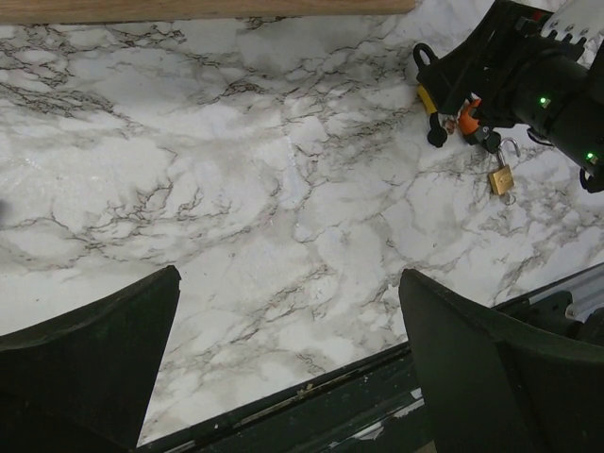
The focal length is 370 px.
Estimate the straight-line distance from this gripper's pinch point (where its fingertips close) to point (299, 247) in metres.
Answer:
0.236

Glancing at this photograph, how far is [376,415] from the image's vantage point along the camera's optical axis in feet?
1.424

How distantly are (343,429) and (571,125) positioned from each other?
1.220 feet

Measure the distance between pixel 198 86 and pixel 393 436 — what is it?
44.5 cm

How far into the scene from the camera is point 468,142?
47.3 cm

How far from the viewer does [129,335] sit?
0.109m

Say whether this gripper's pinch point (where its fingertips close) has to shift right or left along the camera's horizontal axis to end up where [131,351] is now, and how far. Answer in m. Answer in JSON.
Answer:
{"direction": "left", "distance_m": 0.046}

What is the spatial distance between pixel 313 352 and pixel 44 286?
25.6cm

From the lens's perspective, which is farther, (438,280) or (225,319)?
(438,280)

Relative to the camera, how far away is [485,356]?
0.262 ft

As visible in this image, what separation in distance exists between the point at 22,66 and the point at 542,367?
370 mm

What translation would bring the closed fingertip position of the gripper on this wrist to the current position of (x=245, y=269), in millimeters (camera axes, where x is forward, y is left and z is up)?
(213, 51, -19)

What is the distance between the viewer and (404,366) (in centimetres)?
45.1

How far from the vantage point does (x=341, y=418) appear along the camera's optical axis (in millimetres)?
415

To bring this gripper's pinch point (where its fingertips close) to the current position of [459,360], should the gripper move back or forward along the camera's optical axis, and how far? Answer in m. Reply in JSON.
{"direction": "back", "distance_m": 0.055}

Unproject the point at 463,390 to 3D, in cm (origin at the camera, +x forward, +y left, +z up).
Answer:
(9.1, -4.0, -4.0)

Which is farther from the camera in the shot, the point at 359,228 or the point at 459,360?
the point at 359,228

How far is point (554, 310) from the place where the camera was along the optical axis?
55.9 cm

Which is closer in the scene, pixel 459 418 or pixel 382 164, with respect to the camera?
pixel 459 418

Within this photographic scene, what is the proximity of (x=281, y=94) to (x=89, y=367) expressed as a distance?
331 millimetres

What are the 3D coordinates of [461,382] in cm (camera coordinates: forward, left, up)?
(9.2, -4.0, -3.8)

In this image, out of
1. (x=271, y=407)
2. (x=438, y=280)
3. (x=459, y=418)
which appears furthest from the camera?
(x=438, y=280)

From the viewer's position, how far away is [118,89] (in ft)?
1.016

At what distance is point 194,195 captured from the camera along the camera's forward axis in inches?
13.36

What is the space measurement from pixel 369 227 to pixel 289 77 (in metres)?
0.182

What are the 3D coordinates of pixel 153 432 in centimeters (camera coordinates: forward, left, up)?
(33.1, 13.7, -18.2)

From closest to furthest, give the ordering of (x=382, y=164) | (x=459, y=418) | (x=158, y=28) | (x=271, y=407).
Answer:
(x=459, y=418) → (x=158, y=28) → (x=271, y=407) → (x=382, y=164)
